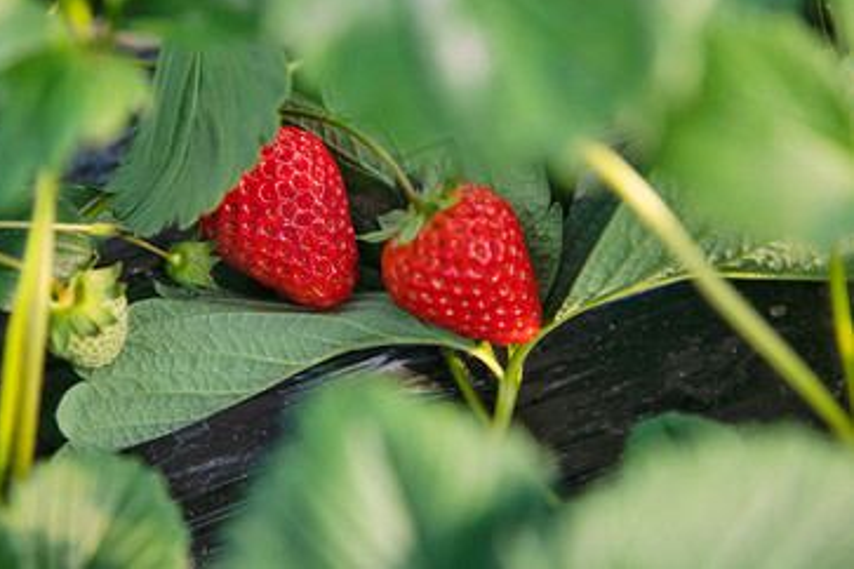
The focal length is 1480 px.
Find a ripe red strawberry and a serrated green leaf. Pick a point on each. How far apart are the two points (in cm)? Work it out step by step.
Ripe red strawberry: pixel (290, 222), depth ≈ 33.3 cm
Serrated green leaf: pixel (222, 360), depth ≈ 32.2 cm
Gap across the image ≈ 3.3 cm
Depth gap = 33.3 - 32.2 = 1.1 cm
Total distance = sqrt(gap across the image^2 + depth gap^2) = sqrt(3.3^2 + 1.1^2) = 3.5 cm
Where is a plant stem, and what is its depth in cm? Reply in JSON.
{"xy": [24, 349], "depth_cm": 26.8}
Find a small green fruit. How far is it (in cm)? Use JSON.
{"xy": [90, 318], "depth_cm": 30.9}
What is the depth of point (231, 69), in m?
0.29
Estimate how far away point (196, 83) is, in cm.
30.0
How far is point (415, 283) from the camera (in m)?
0.32
